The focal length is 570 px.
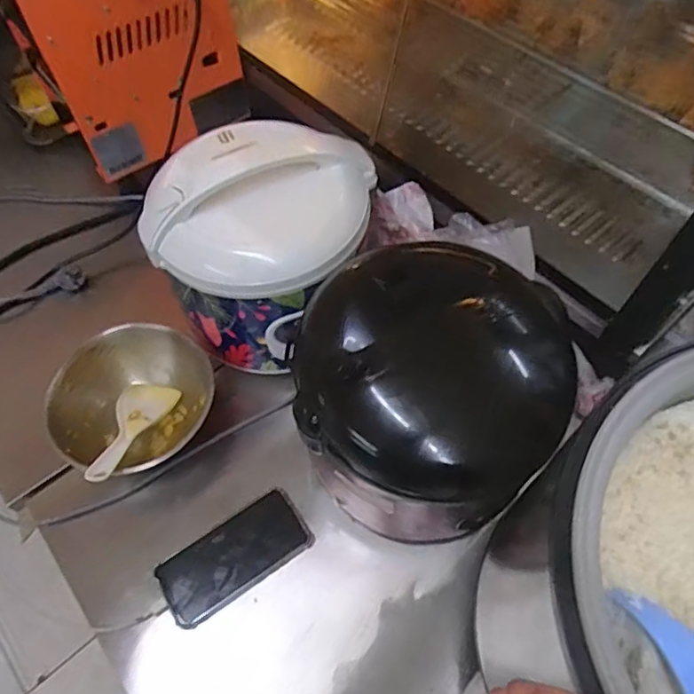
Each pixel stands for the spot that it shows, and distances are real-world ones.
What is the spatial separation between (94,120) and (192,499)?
21.29 inches

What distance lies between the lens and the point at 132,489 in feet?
2.321

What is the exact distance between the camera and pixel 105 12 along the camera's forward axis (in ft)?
2.377

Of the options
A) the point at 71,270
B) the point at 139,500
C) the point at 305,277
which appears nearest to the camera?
the point at 305,277

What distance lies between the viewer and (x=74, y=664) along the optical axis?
1326 millimetres

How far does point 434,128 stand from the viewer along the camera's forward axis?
0.828 meters

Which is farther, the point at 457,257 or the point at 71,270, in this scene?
the point at 71,270

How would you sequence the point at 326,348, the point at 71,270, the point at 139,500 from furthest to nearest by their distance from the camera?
the point at 71,270
the point at 139,500
the point at 326,348

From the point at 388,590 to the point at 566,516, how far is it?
1.100 ft

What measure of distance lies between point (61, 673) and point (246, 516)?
3.337 feet

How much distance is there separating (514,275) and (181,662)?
528mm

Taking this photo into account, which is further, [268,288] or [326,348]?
[268,288]

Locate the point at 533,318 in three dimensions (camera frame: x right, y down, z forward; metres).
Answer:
(0.185, -0.029, 0.568)

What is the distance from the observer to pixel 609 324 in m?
0.646

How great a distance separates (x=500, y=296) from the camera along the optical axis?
55.8 centimetres

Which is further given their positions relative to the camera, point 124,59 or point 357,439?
point 124,59

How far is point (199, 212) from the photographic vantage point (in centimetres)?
59.7

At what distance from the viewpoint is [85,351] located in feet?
2.346

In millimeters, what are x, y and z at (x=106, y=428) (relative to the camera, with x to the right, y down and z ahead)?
(-310, 105, 738)

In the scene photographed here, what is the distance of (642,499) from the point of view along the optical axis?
469 millimetres

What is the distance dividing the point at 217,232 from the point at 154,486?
0.337 meters

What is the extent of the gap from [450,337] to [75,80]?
0.593m

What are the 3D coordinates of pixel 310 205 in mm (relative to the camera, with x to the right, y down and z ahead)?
(-40, -154, 625)
